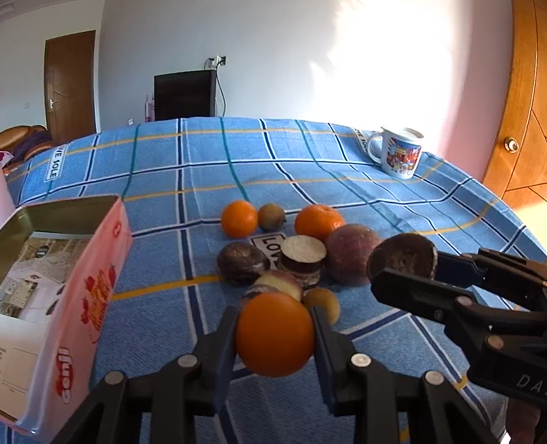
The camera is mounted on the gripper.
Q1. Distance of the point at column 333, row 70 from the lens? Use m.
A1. Around 1.108 m.

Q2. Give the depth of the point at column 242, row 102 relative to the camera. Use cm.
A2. Around 152.4 cm.

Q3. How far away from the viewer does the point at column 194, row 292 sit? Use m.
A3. Somewhere near 0.167 m.

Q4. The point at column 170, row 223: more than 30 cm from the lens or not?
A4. nope

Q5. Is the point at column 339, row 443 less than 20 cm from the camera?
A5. yep

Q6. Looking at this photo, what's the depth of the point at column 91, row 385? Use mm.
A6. 94 mm or so.

